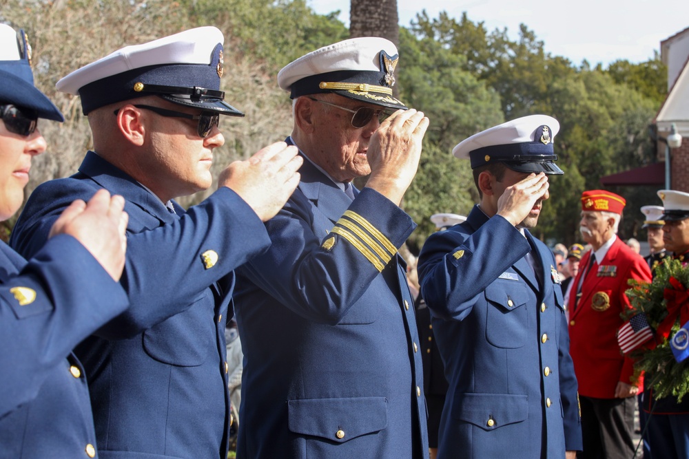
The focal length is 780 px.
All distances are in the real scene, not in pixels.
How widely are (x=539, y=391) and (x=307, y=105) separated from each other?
1.70 m

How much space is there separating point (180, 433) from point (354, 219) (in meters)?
0.79

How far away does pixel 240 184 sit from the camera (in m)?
2.03

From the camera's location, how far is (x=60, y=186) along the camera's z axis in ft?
6.81

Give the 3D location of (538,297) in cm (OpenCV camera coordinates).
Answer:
(93, 33, 374)

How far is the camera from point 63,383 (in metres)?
1.73

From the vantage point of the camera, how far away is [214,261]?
187 cm

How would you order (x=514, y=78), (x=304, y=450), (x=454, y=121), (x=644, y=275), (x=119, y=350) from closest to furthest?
(x=119, y=350)
(x=304, y=450)
(x=644, y=275)
(x=454, y=121)
(x=514, y=78)

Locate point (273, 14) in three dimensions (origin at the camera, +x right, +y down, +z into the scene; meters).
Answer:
(-2.50, -7.55, 27.25)

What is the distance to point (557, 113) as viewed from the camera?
56250 millimetres

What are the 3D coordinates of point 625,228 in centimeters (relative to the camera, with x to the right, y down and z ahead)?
(1444, -7, 4003)

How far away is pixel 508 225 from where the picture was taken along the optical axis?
325 centimetres

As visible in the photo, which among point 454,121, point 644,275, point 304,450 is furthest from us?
point 454,121

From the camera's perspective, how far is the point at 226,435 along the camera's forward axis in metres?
2.32

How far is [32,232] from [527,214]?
6.95 feet

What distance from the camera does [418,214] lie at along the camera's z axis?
96.8 ft

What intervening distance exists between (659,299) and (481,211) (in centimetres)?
257

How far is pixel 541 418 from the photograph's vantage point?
3.53 meters

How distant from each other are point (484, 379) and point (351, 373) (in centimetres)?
113

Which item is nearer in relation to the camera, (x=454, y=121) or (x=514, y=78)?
(x=454, y=121)

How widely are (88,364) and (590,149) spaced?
50.9 meters

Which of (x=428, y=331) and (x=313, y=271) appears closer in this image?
(x=313, y=271)

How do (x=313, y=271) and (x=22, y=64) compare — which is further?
(x=313, y=271)
